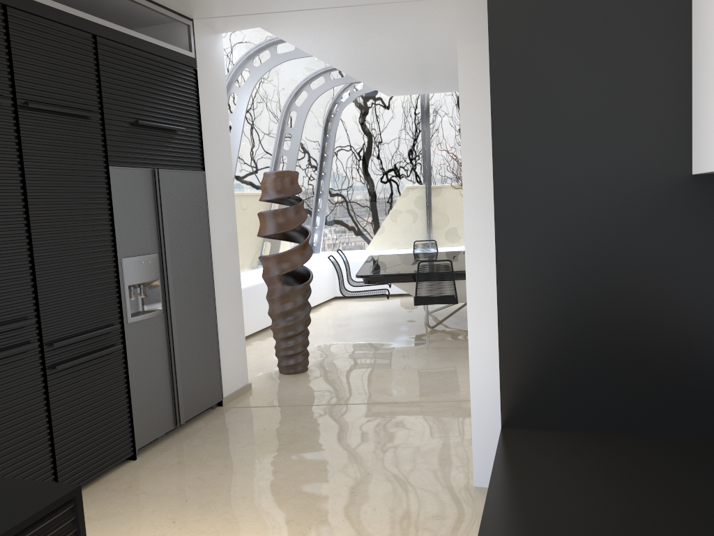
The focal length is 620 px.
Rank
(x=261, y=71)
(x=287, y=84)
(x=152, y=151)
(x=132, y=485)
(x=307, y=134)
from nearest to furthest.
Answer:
(x=132, y=485)
(x=152, y=151)
(x=261, y=71)
(x=287, y=84)
(x=307, y=134)

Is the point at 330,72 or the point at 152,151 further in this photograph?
the point at 330,72

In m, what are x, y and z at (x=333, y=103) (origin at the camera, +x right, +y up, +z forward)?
(-0.35, 2.46, 9.27)

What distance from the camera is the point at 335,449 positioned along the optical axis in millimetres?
3823

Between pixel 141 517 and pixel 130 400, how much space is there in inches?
34.5

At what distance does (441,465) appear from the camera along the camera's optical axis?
351cm

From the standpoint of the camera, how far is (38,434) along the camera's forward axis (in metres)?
3.14

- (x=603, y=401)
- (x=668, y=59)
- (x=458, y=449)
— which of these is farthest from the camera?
(x=458, y=449)

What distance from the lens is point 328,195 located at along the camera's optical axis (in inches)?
395

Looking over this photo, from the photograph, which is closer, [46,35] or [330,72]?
[46,35]

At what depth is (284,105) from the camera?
26.4ft

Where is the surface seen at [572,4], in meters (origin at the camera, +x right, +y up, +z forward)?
(0.54, 0.66, 1.54)

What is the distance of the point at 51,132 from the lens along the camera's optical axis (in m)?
3.25

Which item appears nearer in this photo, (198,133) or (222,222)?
(198,133)

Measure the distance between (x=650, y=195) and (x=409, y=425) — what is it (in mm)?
2927

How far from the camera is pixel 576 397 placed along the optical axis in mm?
1645

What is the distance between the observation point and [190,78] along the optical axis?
14.7ft

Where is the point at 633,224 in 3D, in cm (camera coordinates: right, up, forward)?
(70, 11, 156)

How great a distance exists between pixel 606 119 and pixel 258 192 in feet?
21.8

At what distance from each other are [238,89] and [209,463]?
4.26m

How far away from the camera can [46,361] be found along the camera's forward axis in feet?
10.5

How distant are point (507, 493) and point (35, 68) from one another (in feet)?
10.2

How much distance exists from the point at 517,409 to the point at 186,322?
3118mm
